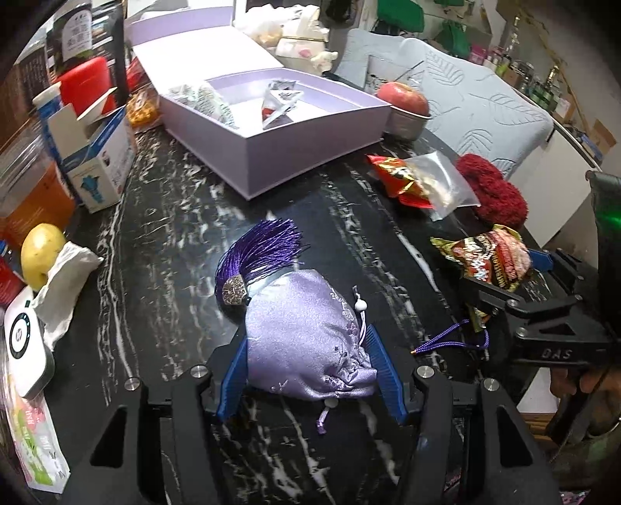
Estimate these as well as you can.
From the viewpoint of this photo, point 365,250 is 0.179 m away.
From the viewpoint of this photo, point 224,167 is 0.191 m away.
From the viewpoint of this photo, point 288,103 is 0.244 m away.
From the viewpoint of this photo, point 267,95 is 0.249 m away.
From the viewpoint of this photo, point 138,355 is 0.112 m away.
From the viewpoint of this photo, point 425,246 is 0.191 m away.
